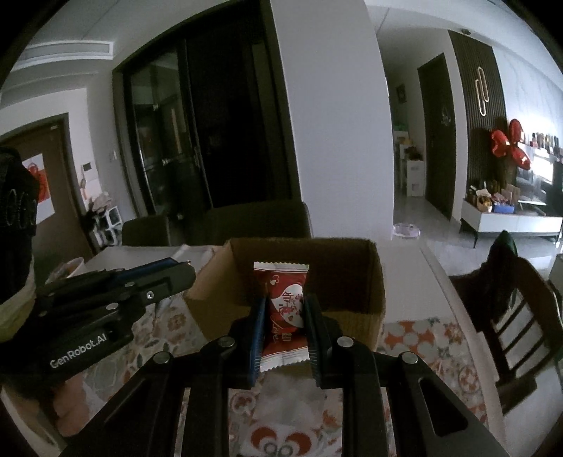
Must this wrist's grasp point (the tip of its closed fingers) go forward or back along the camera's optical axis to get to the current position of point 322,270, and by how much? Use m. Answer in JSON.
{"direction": "forward", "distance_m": 0.203}

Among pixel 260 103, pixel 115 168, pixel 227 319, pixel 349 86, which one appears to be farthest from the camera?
pixel 115 168

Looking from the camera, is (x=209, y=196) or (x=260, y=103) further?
(x=209, y=196)

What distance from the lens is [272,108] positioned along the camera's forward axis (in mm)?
1197

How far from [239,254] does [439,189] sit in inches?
118.25

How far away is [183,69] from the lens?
110.7 centimetres

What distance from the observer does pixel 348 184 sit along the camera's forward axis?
123.5 centimetres

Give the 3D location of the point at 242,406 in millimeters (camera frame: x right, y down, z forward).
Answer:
(-58, 226, 232)

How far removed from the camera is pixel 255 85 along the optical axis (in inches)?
46.98

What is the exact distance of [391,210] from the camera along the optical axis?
1.259 m

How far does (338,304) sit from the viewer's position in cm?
36.0

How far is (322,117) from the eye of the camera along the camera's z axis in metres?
1.073

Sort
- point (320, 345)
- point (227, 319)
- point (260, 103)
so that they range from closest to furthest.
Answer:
point (320, 345) < point (227, 319) < point (260, 103)

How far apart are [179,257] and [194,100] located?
4.237 feet

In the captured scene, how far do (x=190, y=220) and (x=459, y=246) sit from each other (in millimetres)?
2537

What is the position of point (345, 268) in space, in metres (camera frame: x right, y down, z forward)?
(0.092, 0.040, 0.319)

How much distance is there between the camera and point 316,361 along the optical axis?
72 millimetres

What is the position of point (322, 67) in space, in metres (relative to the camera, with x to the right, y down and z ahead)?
(0.210, -0.985, 0.918)

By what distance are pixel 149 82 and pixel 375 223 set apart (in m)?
2.114

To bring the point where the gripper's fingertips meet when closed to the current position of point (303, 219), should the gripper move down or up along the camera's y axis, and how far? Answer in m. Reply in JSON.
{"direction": "up", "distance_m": 0.105}

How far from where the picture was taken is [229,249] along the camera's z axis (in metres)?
0.349

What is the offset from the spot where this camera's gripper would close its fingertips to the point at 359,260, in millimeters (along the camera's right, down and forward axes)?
(108, -9, 176)

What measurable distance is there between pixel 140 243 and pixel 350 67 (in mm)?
1422

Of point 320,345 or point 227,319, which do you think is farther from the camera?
point 227,319

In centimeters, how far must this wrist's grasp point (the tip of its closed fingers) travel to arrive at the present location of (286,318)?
2.5

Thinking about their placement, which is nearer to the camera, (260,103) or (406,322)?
(406,322)

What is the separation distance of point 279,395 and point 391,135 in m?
1.307
